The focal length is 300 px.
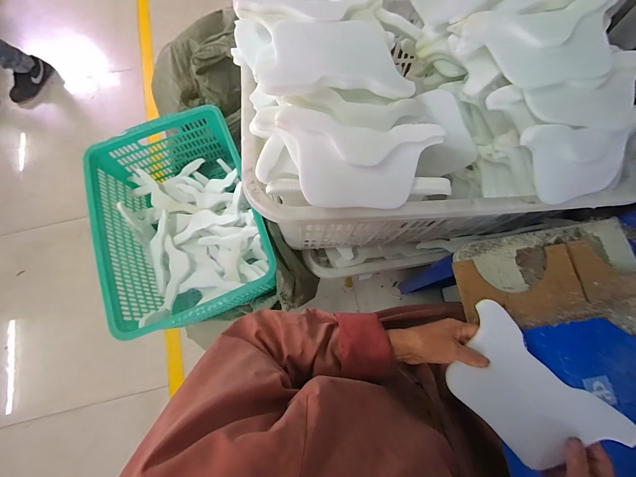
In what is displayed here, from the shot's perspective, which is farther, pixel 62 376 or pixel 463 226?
pixel 62 376

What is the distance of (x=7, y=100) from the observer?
1512 mm

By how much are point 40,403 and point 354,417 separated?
1522 mm

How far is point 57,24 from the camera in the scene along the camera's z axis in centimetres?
167.4

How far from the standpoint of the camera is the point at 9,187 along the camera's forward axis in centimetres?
141.8

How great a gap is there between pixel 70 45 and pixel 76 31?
0.268ft

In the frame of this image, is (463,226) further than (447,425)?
Yes

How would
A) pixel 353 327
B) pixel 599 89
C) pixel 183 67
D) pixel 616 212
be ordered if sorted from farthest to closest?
pixel 183 67 → pixel 616 212 → pixel 599 89 → pixel 353 327

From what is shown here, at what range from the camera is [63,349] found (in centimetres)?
127.5

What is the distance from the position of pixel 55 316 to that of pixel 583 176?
1.792 meters

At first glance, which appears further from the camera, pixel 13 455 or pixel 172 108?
pixel 13 455

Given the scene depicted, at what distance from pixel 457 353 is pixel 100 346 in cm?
141.5

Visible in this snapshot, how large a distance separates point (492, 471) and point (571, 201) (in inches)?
19.39

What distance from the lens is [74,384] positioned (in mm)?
1237

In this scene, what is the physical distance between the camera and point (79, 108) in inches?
61.05

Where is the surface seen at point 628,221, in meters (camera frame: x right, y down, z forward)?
(0.635, -0.034, 0.598)

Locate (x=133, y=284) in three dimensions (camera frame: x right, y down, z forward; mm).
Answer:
(-486, 121, 819)

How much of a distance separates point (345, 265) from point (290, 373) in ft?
1.680

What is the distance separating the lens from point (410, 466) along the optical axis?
287mm

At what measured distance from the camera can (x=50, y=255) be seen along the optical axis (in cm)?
131.4

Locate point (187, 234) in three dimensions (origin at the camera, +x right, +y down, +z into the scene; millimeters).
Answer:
(-387, -11, 914)

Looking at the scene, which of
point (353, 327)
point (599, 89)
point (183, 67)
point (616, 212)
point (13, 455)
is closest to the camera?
point (353, 327)

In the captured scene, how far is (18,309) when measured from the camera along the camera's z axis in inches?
49.80
